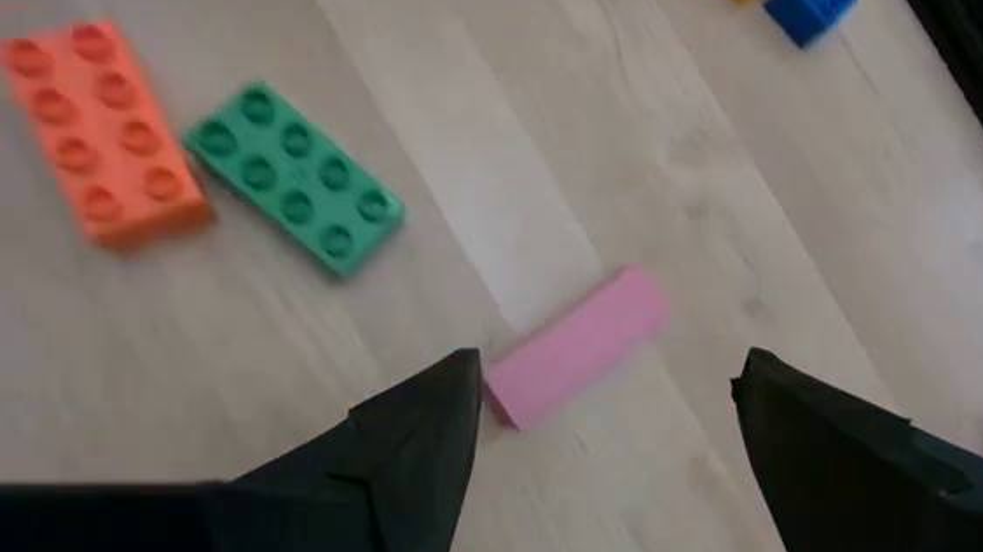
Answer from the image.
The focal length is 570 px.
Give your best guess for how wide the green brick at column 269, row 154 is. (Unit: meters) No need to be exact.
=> I'd estimate 0.03 meters.
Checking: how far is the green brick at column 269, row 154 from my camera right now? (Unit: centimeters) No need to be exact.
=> I'd estimate 18 centimeters.
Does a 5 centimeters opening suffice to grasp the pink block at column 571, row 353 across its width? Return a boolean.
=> true
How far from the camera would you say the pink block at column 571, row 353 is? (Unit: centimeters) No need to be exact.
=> 21 centimeters or so.
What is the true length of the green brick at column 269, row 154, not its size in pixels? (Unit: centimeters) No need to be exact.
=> Looks like 6 centimeters.
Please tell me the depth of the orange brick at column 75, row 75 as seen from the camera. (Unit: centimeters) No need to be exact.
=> Around 17 centimeters.
